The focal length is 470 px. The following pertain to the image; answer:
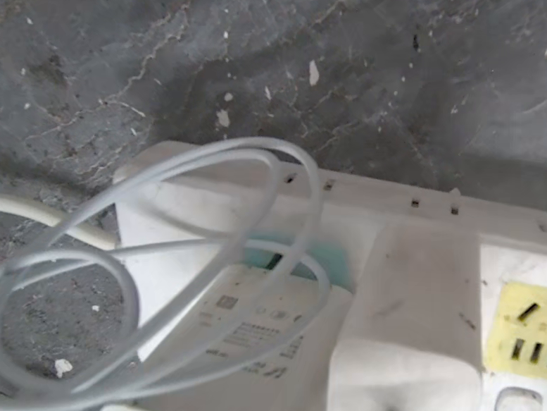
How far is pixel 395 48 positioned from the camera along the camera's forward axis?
0.15 m

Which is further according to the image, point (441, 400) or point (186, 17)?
point (186, 17)

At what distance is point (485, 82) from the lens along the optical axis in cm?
14.1

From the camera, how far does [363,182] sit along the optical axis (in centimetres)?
15.9

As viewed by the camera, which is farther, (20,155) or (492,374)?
(20,155)

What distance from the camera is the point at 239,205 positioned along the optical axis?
157 millimetres

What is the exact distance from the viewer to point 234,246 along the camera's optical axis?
149 mm

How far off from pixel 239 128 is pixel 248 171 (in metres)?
0.02

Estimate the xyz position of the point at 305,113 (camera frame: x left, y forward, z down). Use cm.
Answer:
(-1.2, 16.7, -2.9)

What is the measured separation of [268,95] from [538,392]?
5.25 inches

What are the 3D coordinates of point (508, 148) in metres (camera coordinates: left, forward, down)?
(-0.078, 0.145, -0.018)

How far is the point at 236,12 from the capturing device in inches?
6.41

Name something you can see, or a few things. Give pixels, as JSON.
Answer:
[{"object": "coiled white cable", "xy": [164, 386]}]

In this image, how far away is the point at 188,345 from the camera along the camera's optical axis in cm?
12.6

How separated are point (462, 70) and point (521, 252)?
2.22 inches

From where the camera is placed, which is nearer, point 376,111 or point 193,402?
point 193,402

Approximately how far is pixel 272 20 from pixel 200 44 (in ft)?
0.09

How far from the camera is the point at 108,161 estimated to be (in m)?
0.20
